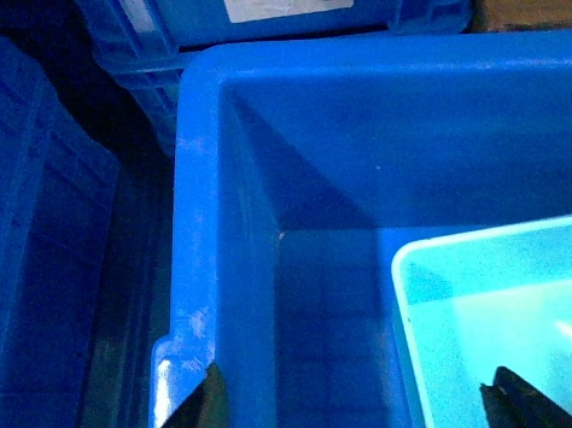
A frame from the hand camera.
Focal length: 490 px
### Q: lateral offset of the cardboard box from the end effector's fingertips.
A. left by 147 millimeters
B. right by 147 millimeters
B.

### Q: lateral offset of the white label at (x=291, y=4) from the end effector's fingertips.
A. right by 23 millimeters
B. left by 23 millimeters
B.

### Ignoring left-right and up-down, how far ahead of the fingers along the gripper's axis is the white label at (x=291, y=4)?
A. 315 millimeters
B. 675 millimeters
A.

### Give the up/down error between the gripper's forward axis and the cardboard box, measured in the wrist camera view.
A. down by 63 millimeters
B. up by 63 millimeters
B.

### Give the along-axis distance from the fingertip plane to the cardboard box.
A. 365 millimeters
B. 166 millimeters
A.

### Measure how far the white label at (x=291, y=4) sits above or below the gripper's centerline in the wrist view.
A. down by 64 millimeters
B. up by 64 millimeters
B.

